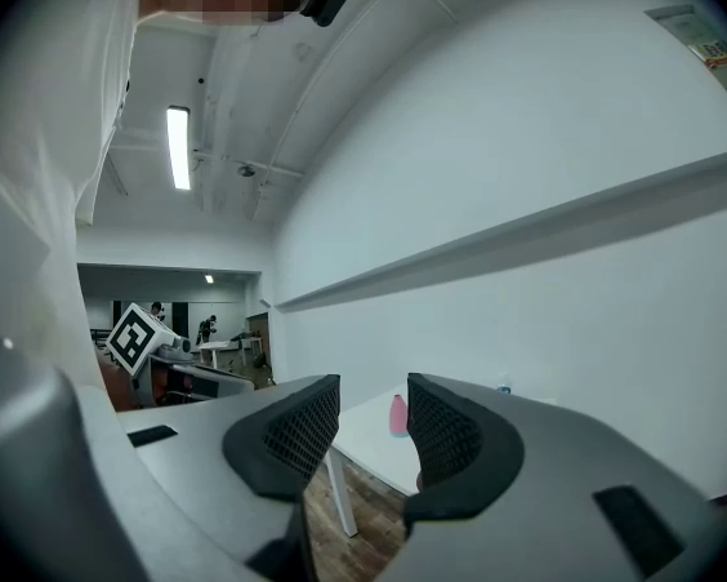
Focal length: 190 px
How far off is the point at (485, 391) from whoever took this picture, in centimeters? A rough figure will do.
The depth is 8cm.
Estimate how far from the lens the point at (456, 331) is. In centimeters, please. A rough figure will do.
I'd say 94cm.
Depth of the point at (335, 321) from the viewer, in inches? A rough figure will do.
The depth is 76in.
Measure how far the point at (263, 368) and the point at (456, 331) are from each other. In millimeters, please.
I get 4919mm.
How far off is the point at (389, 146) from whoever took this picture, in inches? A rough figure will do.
The point at (389, 146) sits about 44in away.
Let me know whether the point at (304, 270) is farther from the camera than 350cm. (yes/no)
no
